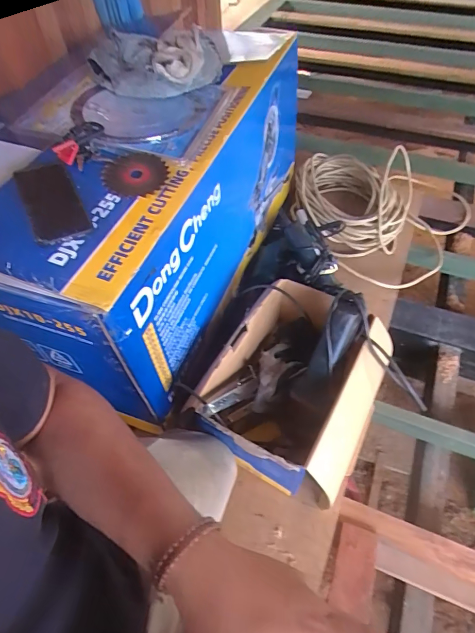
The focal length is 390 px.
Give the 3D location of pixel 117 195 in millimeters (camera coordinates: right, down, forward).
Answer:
(-180, -182, 592)

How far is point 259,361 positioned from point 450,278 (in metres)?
0.69

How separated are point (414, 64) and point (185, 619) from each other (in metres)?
2.24

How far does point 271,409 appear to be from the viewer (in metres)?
0.76

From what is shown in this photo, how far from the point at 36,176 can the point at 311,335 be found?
0.61m

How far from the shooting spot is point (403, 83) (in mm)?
1833

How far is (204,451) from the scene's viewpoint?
64.4 centimetres

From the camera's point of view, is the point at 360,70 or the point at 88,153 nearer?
the point at 88,153

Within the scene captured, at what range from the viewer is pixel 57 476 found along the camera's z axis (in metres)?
0.33

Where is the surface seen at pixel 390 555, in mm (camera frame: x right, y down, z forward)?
(269, 421, 695)

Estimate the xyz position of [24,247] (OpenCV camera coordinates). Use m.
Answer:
(-0.279, -0.091, 0.518)

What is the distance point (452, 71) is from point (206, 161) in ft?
5.78

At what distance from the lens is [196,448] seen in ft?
2.08

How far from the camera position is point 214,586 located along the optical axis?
253 mm

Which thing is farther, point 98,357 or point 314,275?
point 314,275

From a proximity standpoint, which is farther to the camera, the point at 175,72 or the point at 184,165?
the point at 175,72

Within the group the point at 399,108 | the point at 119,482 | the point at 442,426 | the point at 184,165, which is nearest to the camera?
the point at 119,482

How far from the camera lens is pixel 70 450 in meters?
0.33

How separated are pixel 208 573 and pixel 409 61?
7.280 ft

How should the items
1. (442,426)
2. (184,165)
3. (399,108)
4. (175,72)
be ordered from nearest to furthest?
(184,165)
(175,72)
(442,426)
(399,108)

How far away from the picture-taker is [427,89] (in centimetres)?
182.3

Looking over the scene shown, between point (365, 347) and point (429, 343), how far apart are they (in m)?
0.41

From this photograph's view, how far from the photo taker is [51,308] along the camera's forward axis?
0.51 metres
